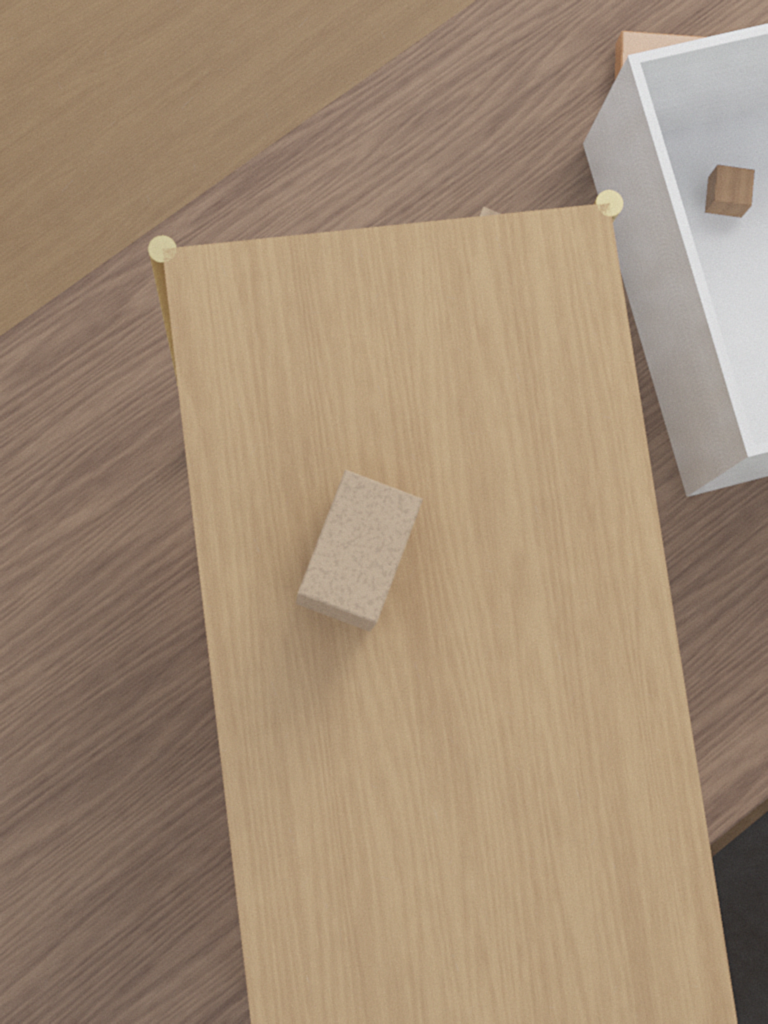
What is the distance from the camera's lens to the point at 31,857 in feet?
4.10

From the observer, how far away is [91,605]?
1.28 meters

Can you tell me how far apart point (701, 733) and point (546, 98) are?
20.68 inches

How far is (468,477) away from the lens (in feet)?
2.73

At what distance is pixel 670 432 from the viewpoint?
1.33 metres

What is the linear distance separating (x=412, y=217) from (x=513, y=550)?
0.58 meters

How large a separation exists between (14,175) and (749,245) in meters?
1.15

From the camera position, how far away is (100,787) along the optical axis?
1260 mm

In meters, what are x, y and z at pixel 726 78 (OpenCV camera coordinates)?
(0.261, -0.330, 1.281)

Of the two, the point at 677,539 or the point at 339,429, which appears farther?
the point at 677,539

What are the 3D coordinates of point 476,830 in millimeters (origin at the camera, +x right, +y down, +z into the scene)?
(44, 152, 805)

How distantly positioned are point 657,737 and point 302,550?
195 millimetres

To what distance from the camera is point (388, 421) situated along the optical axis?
0.83 metres

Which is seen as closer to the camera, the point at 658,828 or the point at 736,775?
the point at 658,828

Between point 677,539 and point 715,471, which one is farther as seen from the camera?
point 677,539

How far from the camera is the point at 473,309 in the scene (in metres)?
0.84

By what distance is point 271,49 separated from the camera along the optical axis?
7.305ft
